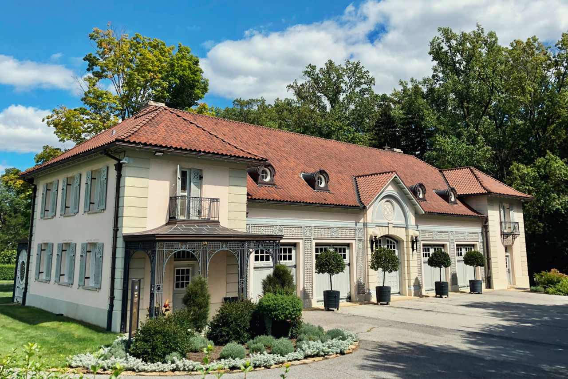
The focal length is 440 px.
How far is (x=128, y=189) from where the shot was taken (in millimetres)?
13633

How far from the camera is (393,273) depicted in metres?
23.2

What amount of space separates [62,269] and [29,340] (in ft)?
17.4

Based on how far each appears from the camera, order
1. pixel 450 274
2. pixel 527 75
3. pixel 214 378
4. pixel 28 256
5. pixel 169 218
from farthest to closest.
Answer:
pixel 527 75, pixel 450 274, pixel 28 256, pixel 169 218, pixel 214 378

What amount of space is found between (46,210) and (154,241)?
9.78 m

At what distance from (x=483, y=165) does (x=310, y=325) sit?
26466 millimetres

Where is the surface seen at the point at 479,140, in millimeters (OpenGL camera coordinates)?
(15458, 3851, -34562)

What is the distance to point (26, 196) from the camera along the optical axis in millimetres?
25906

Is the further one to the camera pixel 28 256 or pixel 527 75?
pixel 527 75

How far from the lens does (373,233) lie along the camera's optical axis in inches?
851

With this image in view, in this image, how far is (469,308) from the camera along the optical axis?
62.8 ft

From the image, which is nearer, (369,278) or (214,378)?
(214,378)

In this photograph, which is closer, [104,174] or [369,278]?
[104,174]

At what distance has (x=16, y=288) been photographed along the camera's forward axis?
2109cm

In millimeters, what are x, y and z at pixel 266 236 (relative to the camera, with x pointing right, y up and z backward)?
(-588, -1579, -14703)

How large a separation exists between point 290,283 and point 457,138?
27.0m

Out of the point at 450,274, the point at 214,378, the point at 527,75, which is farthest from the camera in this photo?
the point at 527,75

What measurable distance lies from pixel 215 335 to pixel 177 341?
1873 mm

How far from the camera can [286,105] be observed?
153 ft

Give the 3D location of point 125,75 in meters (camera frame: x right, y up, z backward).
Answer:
(-10.26, 7.38, -28.33)

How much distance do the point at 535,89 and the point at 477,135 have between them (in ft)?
17.9

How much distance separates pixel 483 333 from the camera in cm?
1341

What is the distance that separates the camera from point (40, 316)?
1605 centimetres
